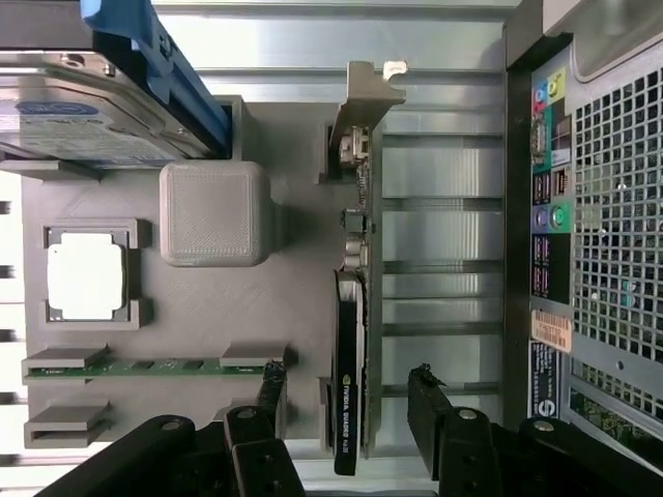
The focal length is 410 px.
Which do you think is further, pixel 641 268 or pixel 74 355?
pixel 74 355

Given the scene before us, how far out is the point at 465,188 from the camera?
25.9 cm

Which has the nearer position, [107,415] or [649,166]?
[649,166]

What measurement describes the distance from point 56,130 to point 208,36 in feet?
0.430

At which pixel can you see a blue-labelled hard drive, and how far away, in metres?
(83, 114), 0.138 metres

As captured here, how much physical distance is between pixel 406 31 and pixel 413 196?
0.103m

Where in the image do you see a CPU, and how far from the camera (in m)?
[86, 273], 0.231 m

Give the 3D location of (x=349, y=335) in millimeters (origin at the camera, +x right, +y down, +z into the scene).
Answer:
(8, 36, 178)

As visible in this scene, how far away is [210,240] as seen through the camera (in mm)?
109

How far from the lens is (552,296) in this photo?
0.223m

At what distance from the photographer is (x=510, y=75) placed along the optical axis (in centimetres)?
24.0

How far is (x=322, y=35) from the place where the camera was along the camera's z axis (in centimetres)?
25.2

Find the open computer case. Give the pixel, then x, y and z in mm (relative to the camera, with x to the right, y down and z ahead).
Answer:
(612, 207), at (124, -20, 177)

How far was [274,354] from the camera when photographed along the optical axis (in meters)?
0.237

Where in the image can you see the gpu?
[350,352]

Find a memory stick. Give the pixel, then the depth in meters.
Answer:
(156, 364), 0.238 meters

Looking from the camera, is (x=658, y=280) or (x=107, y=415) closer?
(x=658, y=280)

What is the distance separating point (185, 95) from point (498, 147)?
7.66 inches

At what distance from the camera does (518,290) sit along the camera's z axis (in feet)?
0.806

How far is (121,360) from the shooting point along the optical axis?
242 millimetres

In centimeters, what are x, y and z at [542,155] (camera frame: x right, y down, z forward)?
(12.0, -5.5, 23.0)

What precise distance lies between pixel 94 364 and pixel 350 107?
0.205 meters

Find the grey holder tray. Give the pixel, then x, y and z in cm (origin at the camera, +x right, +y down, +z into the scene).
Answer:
(295, 311), at (-2.2, 3.6, 25.3)
